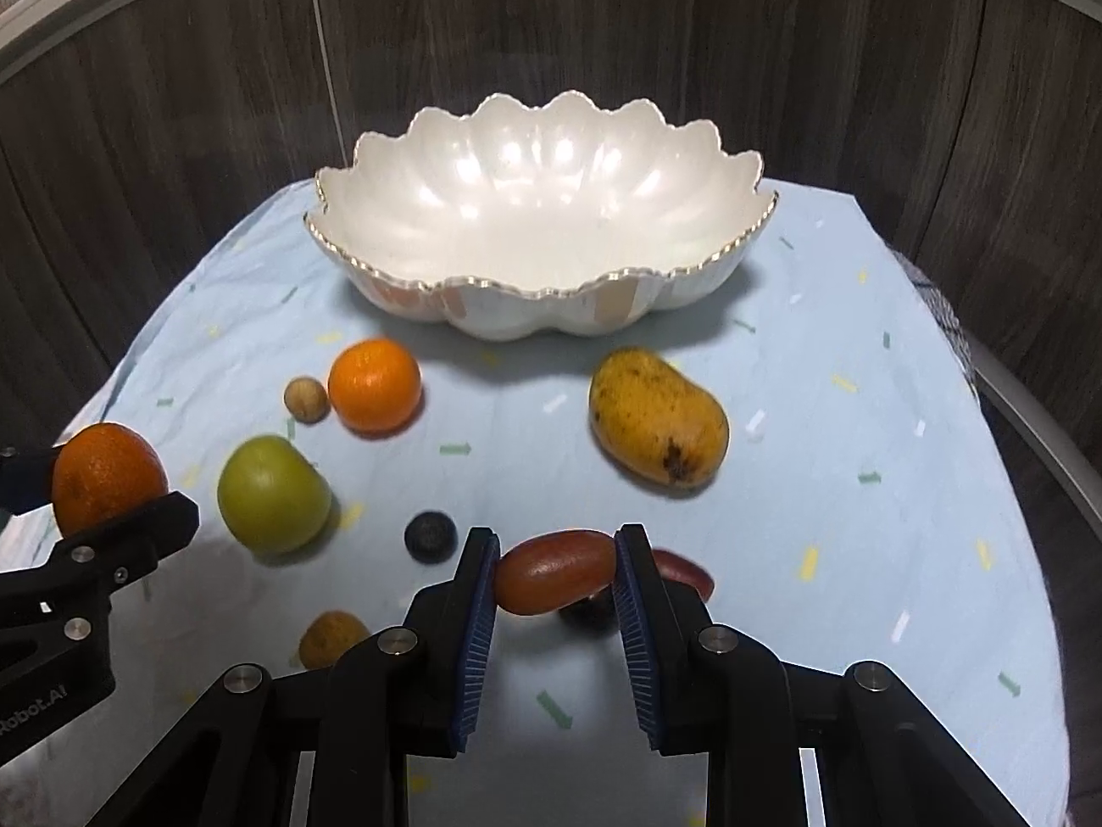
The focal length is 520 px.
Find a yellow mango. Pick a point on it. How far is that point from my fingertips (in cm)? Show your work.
Where the fingertips would meet: at (558, 548), depth ≈ 12.9 cm
Yellow mango: at (656, 427), depth ≈ 19.6 cm
Ahead = object depth - fingertip depth = 19.6 - 12.9 = 6.7 cm
Right of the fingertips ≈ 3.8 cm
Down from the fingertips ≈ -2.7 cm
Total distance = √(ahead² + right² + down²) = √(6.7² + 3.8² + (-2.7)²) = 8.2 cm
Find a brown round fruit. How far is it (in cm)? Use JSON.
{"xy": [331, 639], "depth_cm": 15.0}
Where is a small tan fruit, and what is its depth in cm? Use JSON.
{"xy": [305, 399], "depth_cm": 23.2}
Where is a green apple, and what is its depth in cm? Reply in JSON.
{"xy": [273, 494], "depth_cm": 17.0}
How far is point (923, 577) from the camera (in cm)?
17.1
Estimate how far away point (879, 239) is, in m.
0.33
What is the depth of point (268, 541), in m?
0.17
